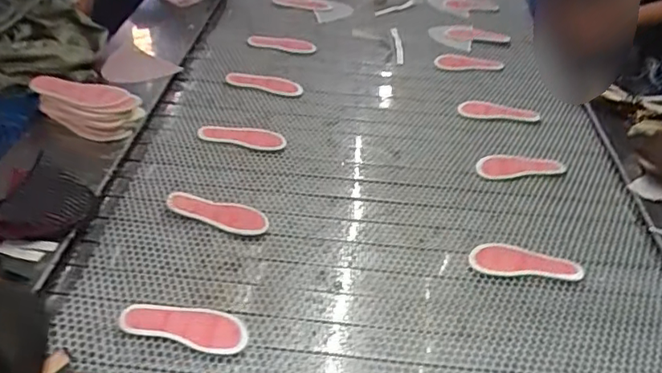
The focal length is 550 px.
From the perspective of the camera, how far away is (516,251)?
111.9 cm

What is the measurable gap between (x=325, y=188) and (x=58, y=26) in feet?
2.789

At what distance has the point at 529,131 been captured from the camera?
1404 millimetres

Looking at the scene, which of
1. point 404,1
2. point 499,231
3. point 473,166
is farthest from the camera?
point 404,1

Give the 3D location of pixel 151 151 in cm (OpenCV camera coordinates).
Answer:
(-41.3, -8.0, 126.6)

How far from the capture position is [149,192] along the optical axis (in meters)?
1.207

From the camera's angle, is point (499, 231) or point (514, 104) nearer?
point (499, 231)

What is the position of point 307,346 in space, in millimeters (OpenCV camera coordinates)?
(-41, 281, 964)

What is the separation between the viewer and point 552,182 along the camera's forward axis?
126.8 centimetres

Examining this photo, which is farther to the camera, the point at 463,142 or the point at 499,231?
the point at 463,142

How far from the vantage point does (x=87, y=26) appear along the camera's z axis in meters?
1.437

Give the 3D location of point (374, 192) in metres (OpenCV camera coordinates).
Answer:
(0.098, 0.014, 1.238)

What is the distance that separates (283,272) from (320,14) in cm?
83.0

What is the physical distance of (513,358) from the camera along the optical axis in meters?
0.959

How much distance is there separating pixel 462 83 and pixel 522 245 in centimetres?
54.4

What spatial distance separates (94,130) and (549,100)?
1160 millimetres

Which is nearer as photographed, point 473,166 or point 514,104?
point 473,166

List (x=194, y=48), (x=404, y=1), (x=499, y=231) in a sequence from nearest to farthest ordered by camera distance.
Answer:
(x=499, y=231) < (x=194, y=48) < (x=404, y=1)

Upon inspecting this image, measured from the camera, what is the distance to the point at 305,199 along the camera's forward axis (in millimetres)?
1207

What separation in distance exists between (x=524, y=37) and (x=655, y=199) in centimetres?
122.2

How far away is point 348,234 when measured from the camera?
45.31 inches

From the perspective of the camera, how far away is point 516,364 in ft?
3.124

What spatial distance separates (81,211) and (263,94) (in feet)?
1.837
